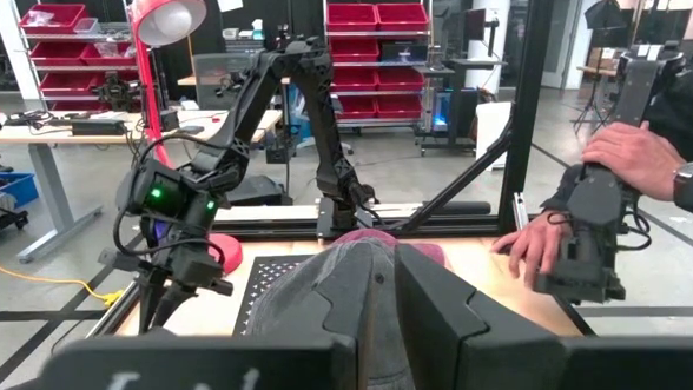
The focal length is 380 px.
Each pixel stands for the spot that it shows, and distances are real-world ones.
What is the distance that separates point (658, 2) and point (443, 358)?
508.6 centimetres

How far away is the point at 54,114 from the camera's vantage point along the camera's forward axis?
2334 millimetres

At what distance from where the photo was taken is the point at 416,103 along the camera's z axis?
408.1cm

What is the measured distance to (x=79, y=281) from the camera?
2224 millimetres

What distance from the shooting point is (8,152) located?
344.7 cm

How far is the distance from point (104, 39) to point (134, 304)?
3.762 m

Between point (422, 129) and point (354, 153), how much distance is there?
77.1cm

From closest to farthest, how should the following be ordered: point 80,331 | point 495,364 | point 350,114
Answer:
point 495,364 → point 80,331 → point 350,114

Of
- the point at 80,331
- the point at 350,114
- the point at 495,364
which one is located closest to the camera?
the point at 495,364

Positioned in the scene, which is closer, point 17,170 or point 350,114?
point 17,170

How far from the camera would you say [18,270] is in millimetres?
2326

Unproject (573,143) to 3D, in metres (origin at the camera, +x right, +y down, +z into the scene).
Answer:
(2.605, -0.596, 4.328)

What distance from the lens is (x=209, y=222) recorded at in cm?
53.9

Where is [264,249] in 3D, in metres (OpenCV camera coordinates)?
(-0.175, 0.116, 0.815)

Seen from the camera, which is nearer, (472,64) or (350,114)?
(472,64)

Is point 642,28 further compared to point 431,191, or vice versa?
point 642,28

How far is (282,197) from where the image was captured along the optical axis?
152.2 cm

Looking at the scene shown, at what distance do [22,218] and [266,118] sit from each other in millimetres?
2101

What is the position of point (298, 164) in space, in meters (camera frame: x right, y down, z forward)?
(-0.444, -0.285, 3.564)

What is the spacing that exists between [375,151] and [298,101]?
3.221 feet

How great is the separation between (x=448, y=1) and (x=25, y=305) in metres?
4.186

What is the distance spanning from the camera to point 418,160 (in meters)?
3.841

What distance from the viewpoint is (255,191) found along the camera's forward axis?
152.0cm
